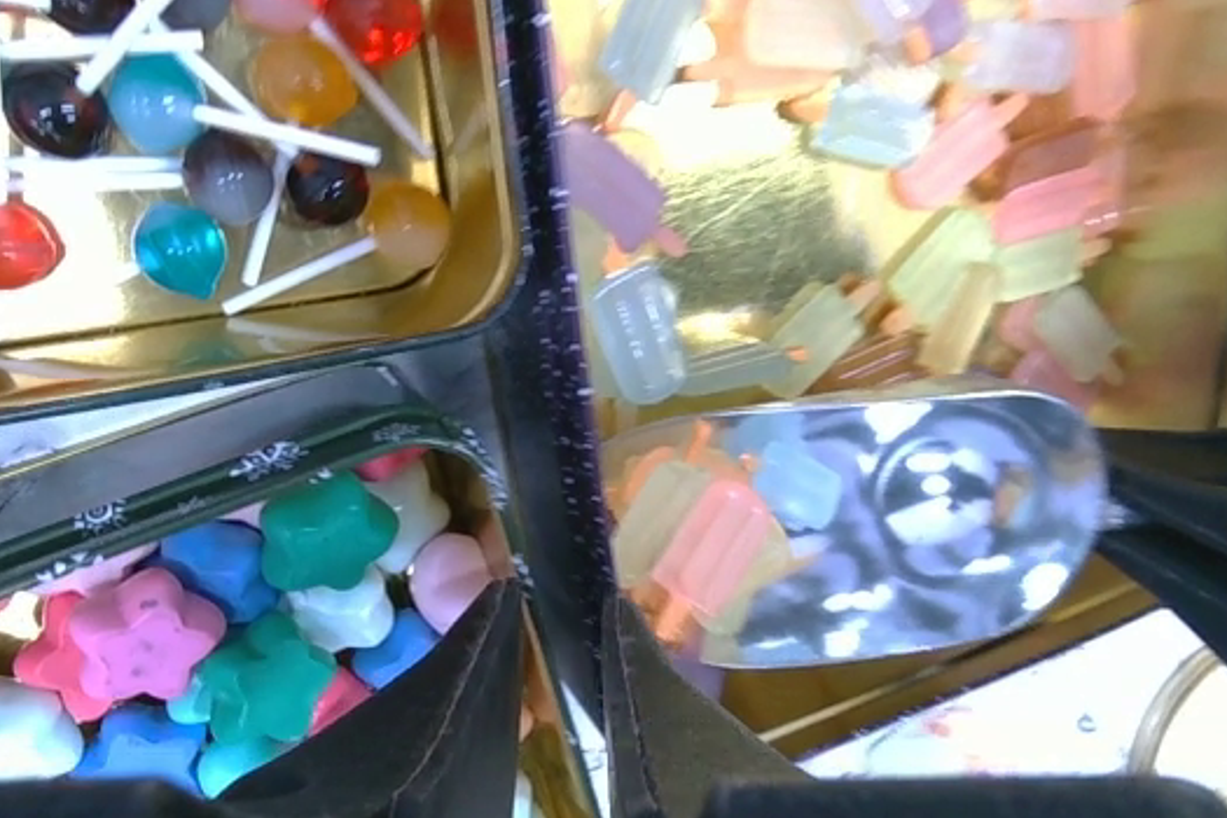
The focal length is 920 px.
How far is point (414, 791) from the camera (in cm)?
7.2
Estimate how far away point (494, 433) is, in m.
0.177
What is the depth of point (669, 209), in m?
0.188
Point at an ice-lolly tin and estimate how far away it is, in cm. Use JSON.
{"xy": [662, 5], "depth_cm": 17.0}
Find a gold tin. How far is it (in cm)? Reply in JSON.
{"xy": [113, 337], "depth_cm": 15.4}
